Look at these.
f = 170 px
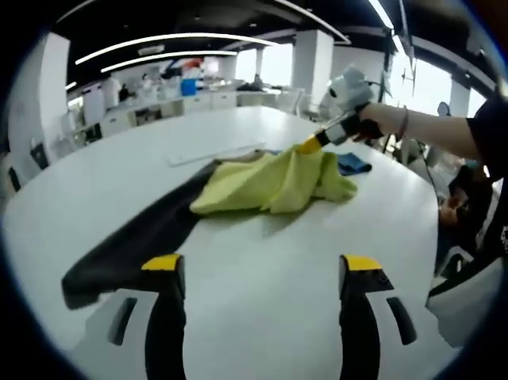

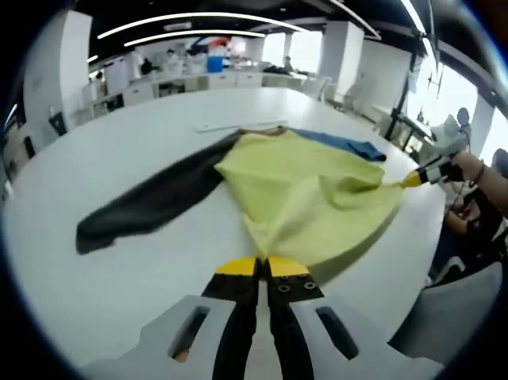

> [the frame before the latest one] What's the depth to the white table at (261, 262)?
The camera is separated from the white table at (261, 262) by 19.8 centimeters.
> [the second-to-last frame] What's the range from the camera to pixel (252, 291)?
Along the camera's viewing axis, pixel (252, 291) is 16.5 centimeters out.
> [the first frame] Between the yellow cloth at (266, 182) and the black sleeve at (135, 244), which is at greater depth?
Ranking the yellow cloth at (266, 182) and the black sleeve at (135, 244) by depth, the farther comes out as the yellow cloth.
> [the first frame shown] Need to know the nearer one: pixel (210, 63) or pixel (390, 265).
Between pixel (210, 63) and pixel (390, 265), the lens is nearest to pixel (390, 265).
